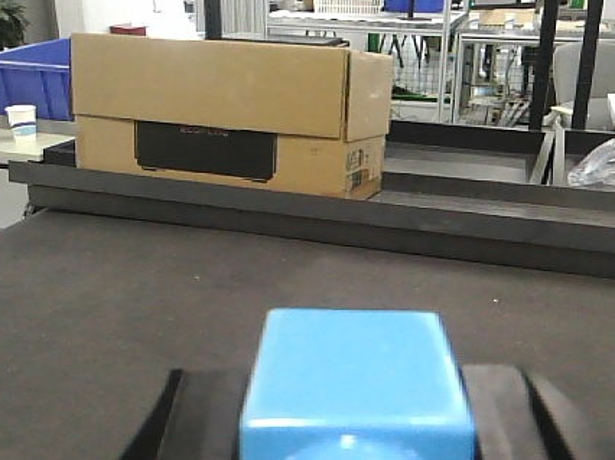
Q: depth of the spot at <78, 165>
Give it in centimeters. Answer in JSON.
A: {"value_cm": 119.6}
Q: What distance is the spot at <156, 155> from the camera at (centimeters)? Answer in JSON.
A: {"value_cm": 114.5}
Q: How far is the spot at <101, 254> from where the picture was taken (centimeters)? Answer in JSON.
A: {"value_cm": 105.1}
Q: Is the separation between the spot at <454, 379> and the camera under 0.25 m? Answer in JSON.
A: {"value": true}
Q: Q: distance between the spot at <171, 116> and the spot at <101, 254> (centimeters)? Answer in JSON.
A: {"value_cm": 23.6}
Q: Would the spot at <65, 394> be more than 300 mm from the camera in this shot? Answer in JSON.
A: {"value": true}
